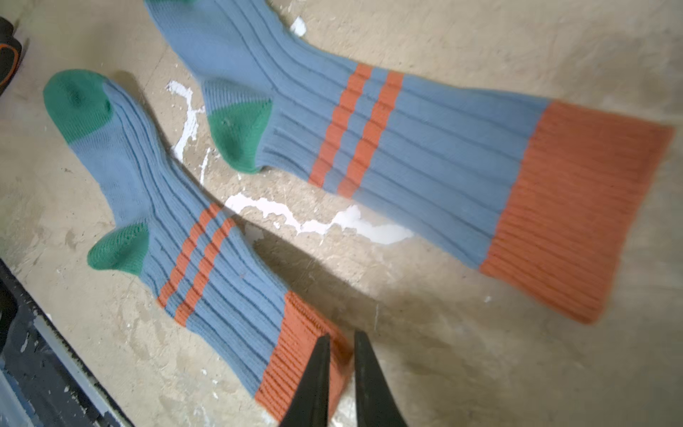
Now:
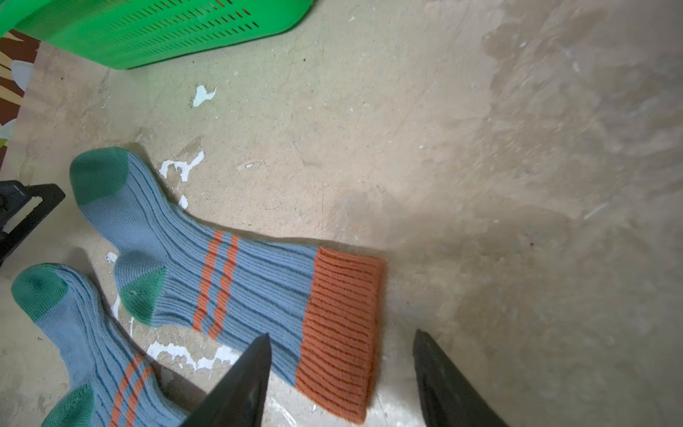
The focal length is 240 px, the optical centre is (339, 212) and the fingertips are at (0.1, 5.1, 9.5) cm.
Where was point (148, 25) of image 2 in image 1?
out of view
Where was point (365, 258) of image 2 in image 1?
[639, 121]
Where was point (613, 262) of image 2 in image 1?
out of view
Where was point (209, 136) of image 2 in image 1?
out of view
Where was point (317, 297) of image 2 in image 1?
[537, 165]
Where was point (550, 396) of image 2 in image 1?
out of view
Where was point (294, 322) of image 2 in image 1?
[490, 191]
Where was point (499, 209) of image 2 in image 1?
out of view
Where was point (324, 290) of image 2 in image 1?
[551, 157]
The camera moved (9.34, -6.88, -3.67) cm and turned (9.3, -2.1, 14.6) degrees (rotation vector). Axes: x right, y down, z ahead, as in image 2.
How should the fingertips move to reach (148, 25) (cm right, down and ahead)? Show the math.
In image 1: out of view, so can't triangulate
Depth ≈ 19.3 cm
Right of the camera ≈ -15.5 cm
Down from the camera ≈ -14.1 cm
Offset = (right, down, depth) − fingertips = (-15.5, -14.1, 19.3) − (0.1, 5.1, 9.5) = (-15.6, -19.2, 9.8) cm
Between the fingers? no
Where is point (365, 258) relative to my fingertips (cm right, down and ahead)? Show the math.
In image 1: (639, 121)
Lens distortion: small
With the camera's turn undone = (639, 121) rotated by (-9.3, 2.1, -14.6) degrees = (612, 90)
Parallax in x = 612 − 365 = 247 px
Pixels from centre = 612 − 339 = 273 px
Depth = (focal length × move right − pixels from centre × move ahead) / parallax = (240 × 9.34 − 273 × (-3.67)) / 247 = (2241.6 − (-1001.91)) / 247 = 3243.51 / 247 = 13.1 cm
Right of the camera ≈ 1.4 cm
Down from the camera ≈ 2.3 cm
Offset = (right, down, depth) − fingertips = (1.4, 2.3, 13.1) − (0.1, 5.1, 9.5) = (1.3, -2.8, 3.6) cm
Between the fingers? no
